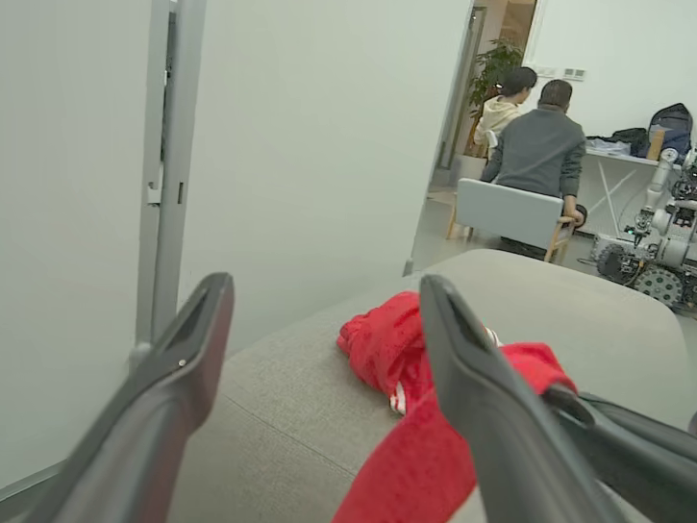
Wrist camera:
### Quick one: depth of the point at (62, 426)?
65.0 centimetres

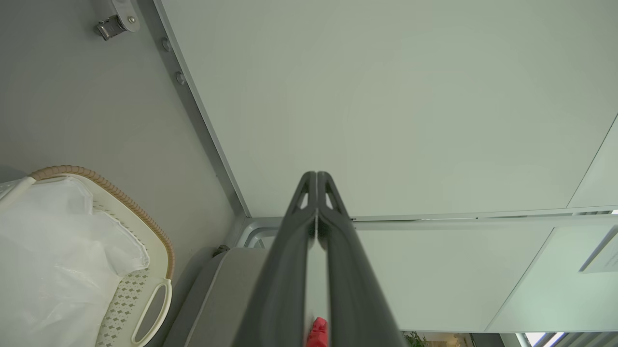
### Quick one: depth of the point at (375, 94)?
60.4 centimetres

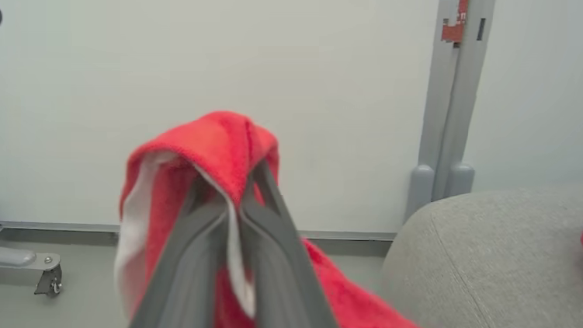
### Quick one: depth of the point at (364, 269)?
84.5 centimetres

